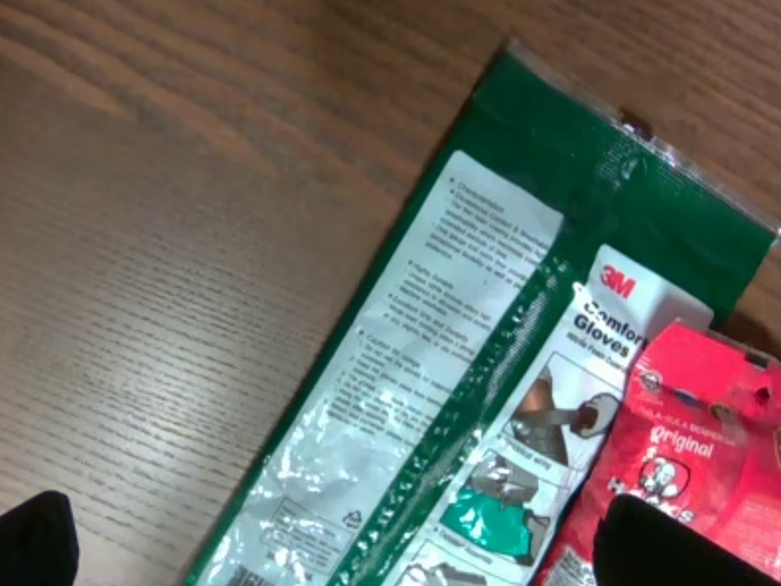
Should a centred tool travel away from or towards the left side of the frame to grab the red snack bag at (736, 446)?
away from
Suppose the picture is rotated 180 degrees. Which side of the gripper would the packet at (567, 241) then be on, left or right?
left
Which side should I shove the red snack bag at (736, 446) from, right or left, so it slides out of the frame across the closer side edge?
left
